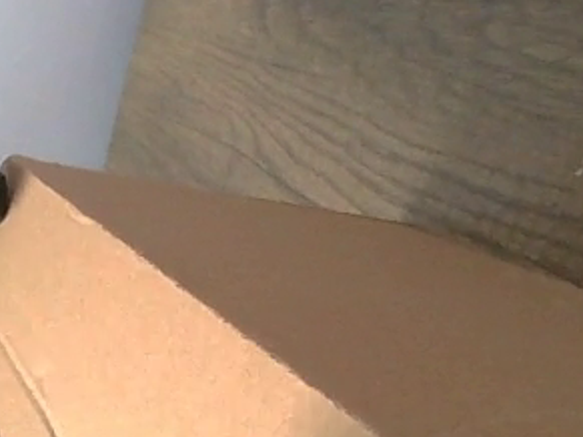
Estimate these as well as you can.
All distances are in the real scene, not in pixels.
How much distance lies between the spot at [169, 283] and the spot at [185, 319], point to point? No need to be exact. 0.01 metres
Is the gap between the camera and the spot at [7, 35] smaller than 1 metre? yes
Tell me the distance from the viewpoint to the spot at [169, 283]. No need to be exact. 0.15 metres
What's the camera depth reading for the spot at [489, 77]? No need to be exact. 0.34 metres
